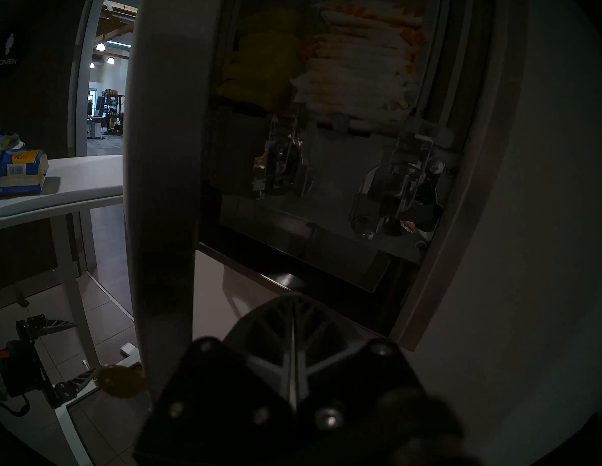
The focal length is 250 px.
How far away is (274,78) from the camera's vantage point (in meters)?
0.247

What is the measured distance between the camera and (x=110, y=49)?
3.468 m

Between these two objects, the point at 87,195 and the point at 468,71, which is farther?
the point at 87,195

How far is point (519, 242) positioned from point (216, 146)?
0.348 meters

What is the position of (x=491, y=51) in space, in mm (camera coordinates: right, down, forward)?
(139, -131, 142)

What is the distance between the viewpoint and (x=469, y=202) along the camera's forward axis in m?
0.218

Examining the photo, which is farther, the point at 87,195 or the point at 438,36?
the point at 87,195

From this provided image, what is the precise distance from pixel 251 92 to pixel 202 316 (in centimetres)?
40.2

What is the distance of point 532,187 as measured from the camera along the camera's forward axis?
0.629 ft

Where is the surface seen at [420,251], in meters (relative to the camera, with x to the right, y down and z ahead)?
(0.105, 0.016, 0.214)

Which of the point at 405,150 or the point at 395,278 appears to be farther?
the point at 395,278

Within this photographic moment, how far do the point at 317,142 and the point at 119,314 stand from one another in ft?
5.725

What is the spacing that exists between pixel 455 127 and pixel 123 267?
228.3 cm

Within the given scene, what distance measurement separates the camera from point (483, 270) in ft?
0.748

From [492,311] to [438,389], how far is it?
0.122m

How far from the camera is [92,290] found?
150.8 cm

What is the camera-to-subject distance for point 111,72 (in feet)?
11.745

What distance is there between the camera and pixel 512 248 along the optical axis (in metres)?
0.211

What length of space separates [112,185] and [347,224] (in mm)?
569

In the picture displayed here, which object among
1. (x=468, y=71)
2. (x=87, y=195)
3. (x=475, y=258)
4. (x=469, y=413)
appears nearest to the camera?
(x=468, y=71)

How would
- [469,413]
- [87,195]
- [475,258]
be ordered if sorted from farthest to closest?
[87,195] > [469,413] > [475,258]

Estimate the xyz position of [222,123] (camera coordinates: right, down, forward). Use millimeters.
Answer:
(-96, -134, 290)

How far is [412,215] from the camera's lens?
203 millimetres
